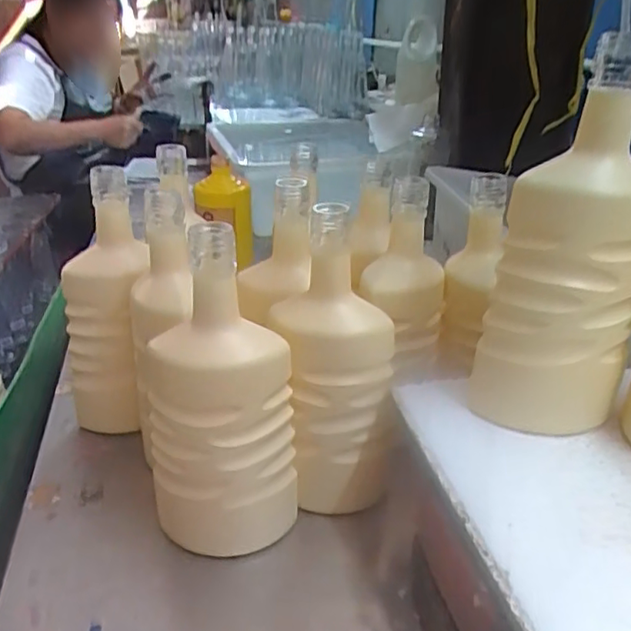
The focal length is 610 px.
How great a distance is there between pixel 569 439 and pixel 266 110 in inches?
42.87

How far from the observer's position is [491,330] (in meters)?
0.423

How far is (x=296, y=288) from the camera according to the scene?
0.522m

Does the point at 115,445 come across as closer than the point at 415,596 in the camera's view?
No

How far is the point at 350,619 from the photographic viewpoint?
43.1cm

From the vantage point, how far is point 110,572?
0.458 meters

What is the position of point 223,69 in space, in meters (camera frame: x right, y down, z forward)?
(-0.219, -0.586, 1.459)

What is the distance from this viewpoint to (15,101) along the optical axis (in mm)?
1272

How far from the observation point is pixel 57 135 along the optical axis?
1.306 metres

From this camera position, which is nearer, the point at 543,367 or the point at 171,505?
the point at 543,367

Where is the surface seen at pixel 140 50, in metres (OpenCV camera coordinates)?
(-0.426, -0.644, 1.488)

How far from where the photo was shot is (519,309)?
1.330ft

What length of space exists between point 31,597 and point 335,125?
1.039 m

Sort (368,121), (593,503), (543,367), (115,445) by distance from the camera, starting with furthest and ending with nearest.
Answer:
1. (368,121)
2. (115,445)
3. (543,367)
4. (593,503)

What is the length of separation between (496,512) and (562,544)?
0.127ft

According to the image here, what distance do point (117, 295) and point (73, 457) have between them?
0.164 meters

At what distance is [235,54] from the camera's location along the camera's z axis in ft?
4.444

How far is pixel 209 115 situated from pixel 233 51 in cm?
14.8

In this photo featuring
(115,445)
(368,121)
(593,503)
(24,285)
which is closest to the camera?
(593,503)

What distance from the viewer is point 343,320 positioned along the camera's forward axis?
0.460m

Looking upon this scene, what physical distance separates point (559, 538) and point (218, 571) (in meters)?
0.254

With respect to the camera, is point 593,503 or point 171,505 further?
point 171,505

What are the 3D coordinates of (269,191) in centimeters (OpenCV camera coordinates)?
(-7.1, -19.4, 95.4)
